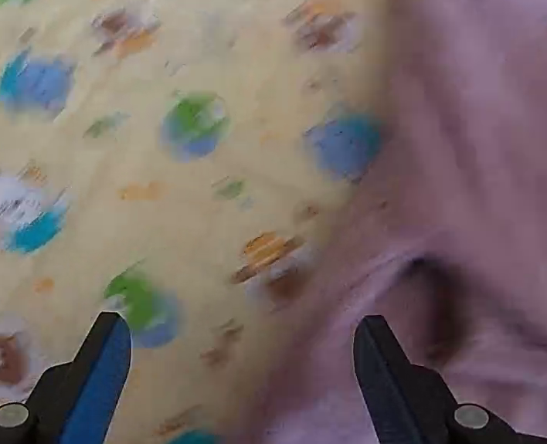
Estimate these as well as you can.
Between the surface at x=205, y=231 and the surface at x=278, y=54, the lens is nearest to the surface at x=205, y=231.
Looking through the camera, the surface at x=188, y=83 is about 17.6 cm away.
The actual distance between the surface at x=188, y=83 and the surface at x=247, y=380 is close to 11.0 cm.
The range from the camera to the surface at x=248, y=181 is 16.8 cm.
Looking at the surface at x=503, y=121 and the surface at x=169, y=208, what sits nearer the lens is the surface at x=169, y=208.
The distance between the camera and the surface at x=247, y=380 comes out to 14.4 cm.
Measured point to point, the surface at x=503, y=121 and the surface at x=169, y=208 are 14.3 cm apart.
